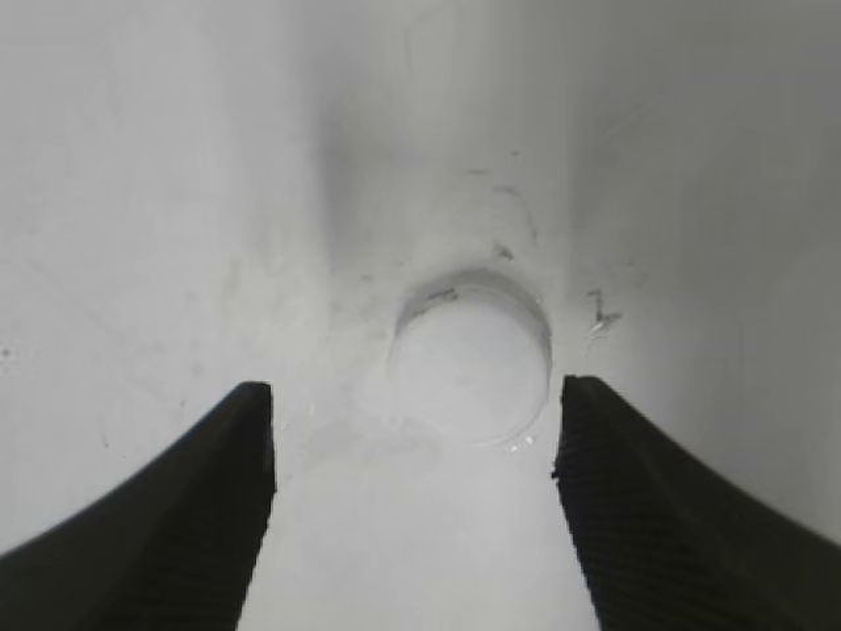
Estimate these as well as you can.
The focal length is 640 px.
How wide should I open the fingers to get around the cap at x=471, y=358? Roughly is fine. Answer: 4 cm.
